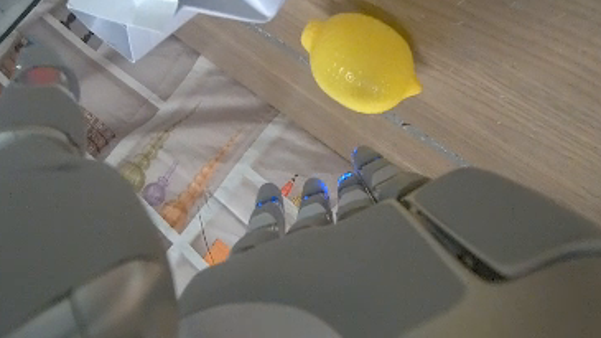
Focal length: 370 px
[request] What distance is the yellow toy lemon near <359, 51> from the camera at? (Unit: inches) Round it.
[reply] About 9 in from the camera.
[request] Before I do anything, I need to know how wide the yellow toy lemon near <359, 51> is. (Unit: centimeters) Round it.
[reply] 6 cm
